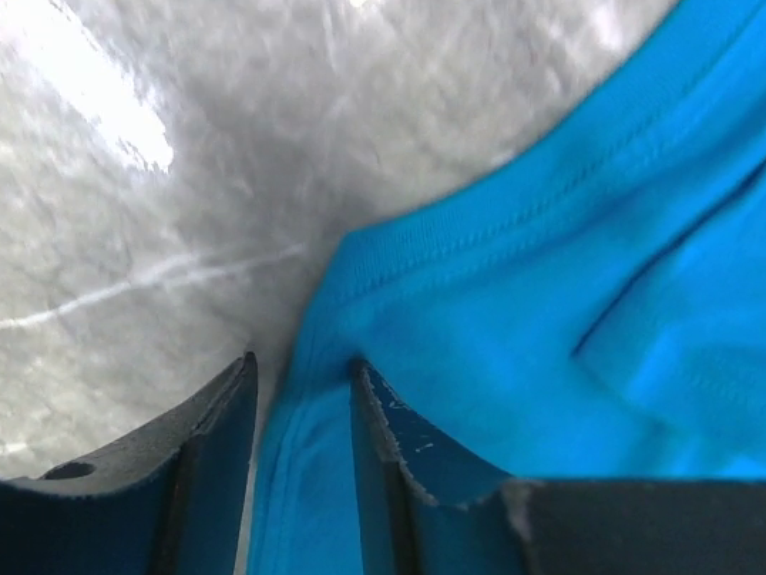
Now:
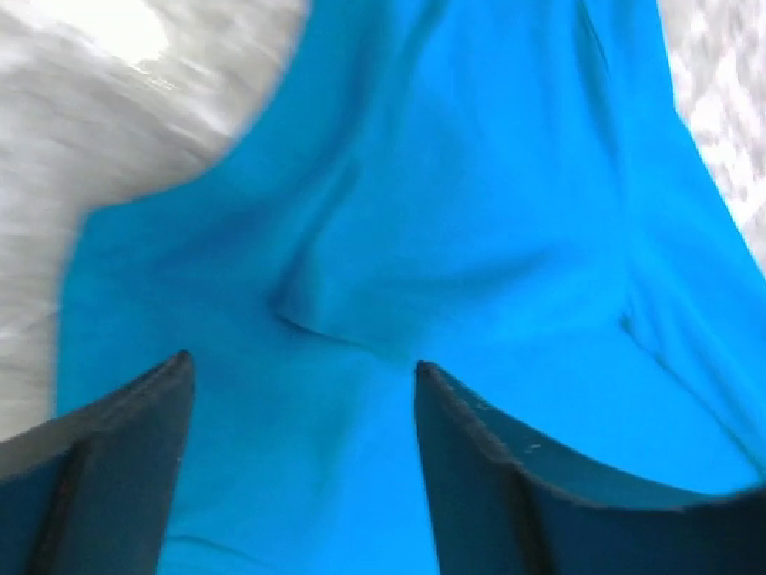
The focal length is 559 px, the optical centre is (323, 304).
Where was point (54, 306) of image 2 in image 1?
[298, 246]
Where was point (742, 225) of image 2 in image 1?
out of view
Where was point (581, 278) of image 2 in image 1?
out of view
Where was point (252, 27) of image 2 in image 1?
out of view
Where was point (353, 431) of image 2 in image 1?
hidden
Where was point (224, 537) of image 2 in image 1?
out of view
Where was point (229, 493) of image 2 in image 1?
hidden
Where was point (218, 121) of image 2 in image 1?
[602, 34]
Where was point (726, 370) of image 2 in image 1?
out of view
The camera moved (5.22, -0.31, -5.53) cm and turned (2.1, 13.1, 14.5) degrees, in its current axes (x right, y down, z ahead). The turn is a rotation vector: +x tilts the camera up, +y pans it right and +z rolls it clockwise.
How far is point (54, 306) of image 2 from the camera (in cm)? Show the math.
Match in image 1: (298, 246)
Lens distortion: small
Without the rotation = (298, 246) rotated by (-2.1, -13.1, -14.5) degrees = (156, 290)
Parallax in x = 156 - 54 = 102 px
Pixels from centre = 156 - 323 = -167 px
Depth = (focal length × move right - pixels from centre × move ahead) / parallax = (559 × 5.22 - (-167) × (-5.53)) / 102 = (2917.98 - 923.51) / 102 = 1994.47 / 102 = 19.6 cm
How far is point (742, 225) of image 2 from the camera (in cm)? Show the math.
Match in image 1: out of view, so can't triangulate
Depth by eye ≈ 33.0 cm
